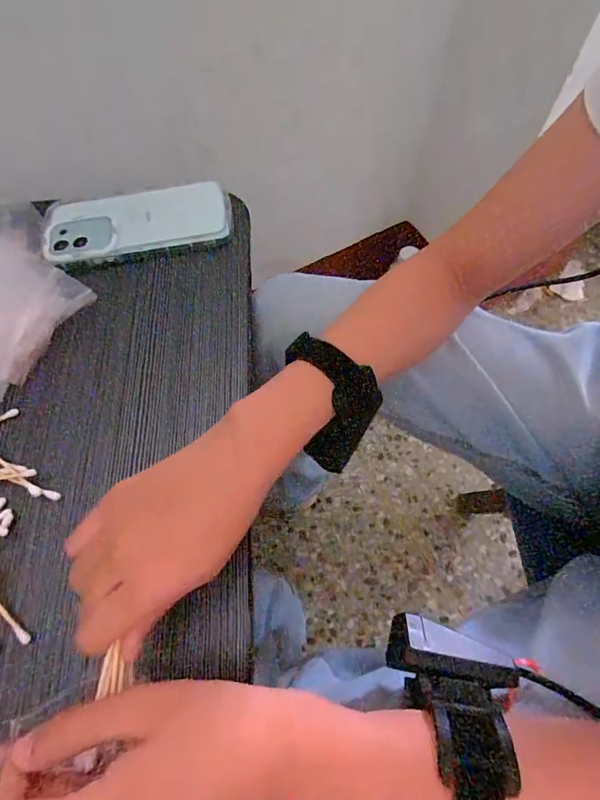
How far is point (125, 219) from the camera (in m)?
0.371
